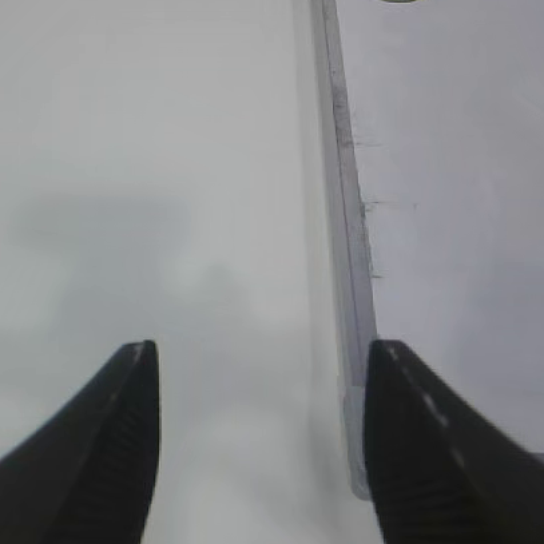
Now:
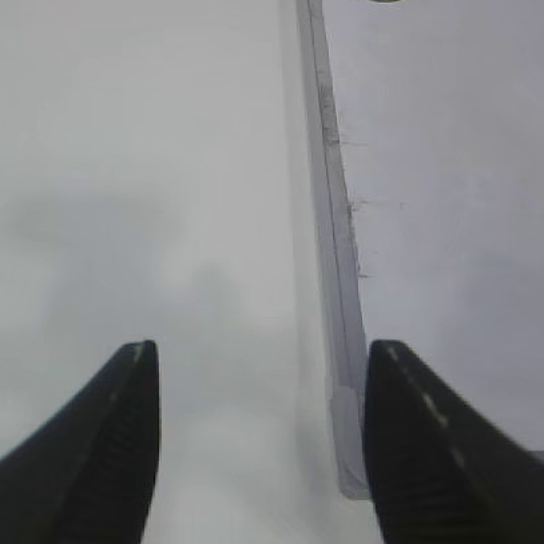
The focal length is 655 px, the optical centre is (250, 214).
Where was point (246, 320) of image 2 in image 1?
[259, 319]
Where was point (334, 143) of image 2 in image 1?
[348, 144]
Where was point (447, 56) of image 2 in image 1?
[461, 57]
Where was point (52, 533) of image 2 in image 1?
on the gripper
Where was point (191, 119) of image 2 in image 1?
[205, 119]
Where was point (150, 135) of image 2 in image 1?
[164, 135]
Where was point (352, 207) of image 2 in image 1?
[365, 208]
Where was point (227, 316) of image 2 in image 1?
[240, 315]
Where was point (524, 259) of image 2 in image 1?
[539, 261]
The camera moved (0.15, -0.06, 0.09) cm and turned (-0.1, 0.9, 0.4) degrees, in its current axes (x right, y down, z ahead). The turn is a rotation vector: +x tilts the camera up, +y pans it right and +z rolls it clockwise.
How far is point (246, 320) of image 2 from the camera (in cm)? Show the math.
Same point in image 1: (259, 319)
Lens distortion: small
With the camera's turn undone = (259, 319) rotated by (0.1, -0.9, -0.4) degrees = (249, 318)
Shift in x = 249 − 246 = 3 px, too small to triangulate
Depth by eye ≈ 35.0 cm
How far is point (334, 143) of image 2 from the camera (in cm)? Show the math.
Same point in image 1: (348, 144)
Lens distortion: small
With the camera's turn undone = (348, 144) rotated by (0.1, -0.9, -0.4) degrees = (337, 142)
Shift in x = 337 − 334 = 3 px, too small to triangulate
Depth by eye ≈ 42.8 cm
